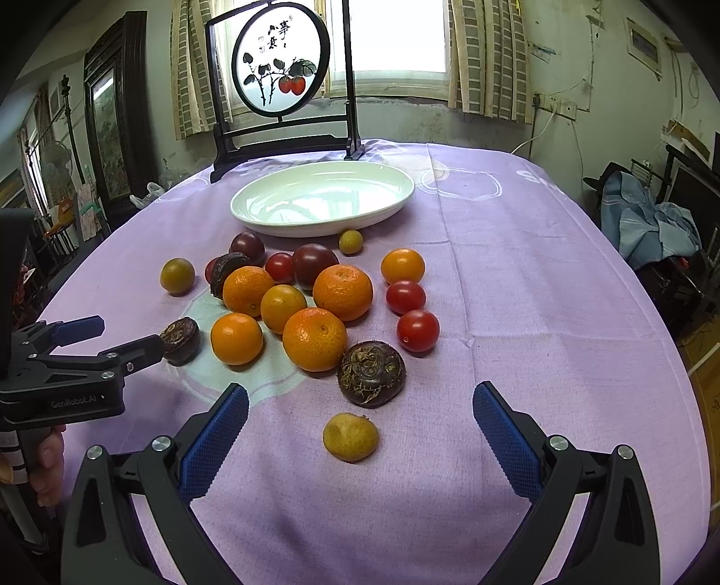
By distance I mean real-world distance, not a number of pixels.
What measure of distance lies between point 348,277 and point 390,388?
0.283 ft

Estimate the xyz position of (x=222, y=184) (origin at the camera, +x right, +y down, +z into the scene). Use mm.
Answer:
(-292, -257, 493)

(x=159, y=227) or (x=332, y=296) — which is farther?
(x=159, y=227)

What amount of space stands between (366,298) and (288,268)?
0.084 metres

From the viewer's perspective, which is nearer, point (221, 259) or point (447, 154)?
point (221, 259)

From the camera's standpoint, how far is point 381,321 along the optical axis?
0.212 meters

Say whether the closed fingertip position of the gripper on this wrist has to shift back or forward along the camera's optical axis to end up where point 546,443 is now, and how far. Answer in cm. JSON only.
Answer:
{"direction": "back", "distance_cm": 6.7}

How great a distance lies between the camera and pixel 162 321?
0.225 m

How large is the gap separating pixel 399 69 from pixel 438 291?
1138mm

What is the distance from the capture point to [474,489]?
11.7 centimetres

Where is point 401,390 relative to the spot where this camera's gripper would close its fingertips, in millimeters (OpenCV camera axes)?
(24, 17, 39)

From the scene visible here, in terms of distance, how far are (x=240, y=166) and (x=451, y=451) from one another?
748mm

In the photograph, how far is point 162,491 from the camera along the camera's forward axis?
0.043 m

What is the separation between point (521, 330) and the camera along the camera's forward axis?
0.632 feet

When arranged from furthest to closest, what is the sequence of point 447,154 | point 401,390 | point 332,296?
point 447,154 → point 332,296 → point 401,390

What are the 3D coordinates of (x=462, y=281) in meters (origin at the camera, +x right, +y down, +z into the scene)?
(0.093, -0.022, 0.242)

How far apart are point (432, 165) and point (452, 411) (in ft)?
1.545

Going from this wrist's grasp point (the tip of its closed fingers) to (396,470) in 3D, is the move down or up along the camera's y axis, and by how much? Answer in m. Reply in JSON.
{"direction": "down", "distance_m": 0.053}

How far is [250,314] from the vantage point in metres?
0.213

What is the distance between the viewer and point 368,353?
0.555 ft

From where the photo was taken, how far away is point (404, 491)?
0.122 meters

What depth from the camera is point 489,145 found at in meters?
0.951

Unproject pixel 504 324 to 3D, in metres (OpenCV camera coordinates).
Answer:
(0.113, 0.015, 0.199)

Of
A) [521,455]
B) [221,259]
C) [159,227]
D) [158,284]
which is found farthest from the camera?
[159,227]

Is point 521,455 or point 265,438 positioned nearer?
point 521,455

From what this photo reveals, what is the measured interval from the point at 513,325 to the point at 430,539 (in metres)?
0.166

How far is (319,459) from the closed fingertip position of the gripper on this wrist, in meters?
0.057
